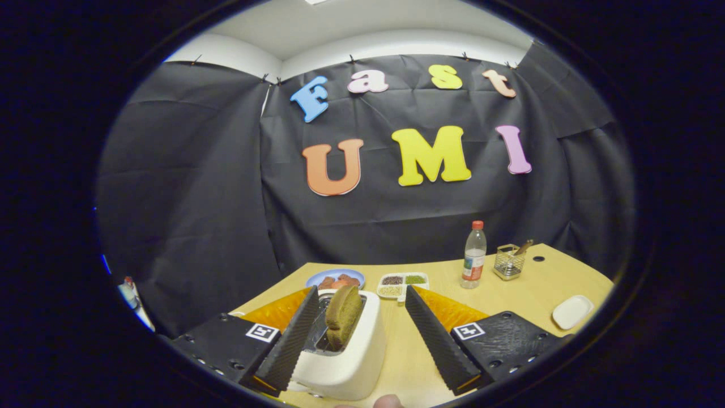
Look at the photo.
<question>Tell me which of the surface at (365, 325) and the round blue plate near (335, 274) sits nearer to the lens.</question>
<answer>The surface at (365, 325), I think.</answer>
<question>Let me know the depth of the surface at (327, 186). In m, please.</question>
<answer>Roughly 0.880 m from the viewpoint.</answer>
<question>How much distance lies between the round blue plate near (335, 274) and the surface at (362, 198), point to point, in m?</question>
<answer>Somewhere around 0.415 m.</answer>
